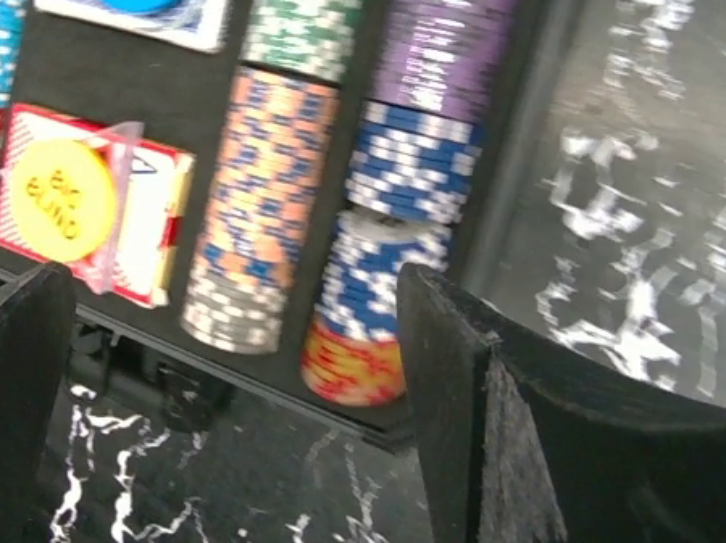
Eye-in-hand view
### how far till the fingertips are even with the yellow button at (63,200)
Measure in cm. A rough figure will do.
10 cm

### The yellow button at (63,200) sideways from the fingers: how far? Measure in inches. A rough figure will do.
left: 3 in

